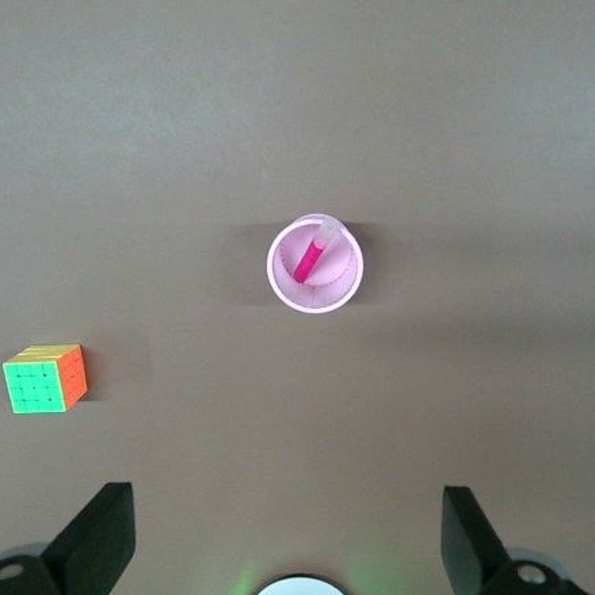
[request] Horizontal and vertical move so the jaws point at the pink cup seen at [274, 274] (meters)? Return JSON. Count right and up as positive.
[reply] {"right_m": -0.035, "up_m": 0.076}
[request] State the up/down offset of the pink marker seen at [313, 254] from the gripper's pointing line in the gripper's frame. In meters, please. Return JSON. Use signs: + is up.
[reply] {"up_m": 0.096}
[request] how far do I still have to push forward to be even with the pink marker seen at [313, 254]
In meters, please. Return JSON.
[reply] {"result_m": 0.363}
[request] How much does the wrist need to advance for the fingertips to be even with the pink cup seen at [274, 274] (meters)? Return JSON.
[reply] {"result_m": 0.348}
